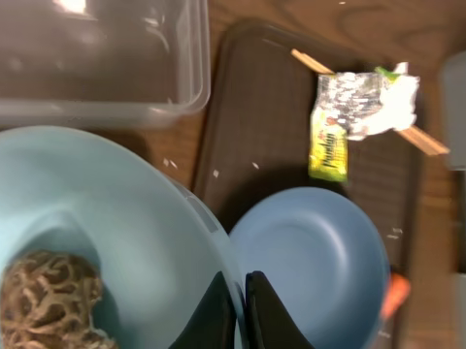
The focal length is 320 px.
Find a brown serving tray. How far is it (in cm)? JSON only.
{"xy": [253, 158], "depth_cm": 36.0}
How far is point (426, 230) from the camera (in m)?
0.441
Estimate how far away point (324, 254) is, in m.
0.377
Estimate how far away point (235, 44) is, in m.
0.364
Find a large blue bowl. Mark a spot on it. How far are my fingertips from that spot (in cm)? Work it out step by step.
Where the fingertips would meet: pixel (237, 286), depth ≈ 9.5 cm
Large blue bowl: pixel (306, 237), depth ≈ 37.2 cm
Ahead = object depth − fingertip depth = 37.2 − 9.5 = 27.7 cm
Right of the fingertips ≈ 7.8 cm
Down from the fingertips ≈ 4.0 cm
Straight-line distance = √(ahead² + right² + down²) = √(27.7² + 7.8² + 4.0²) = 29.1 cm
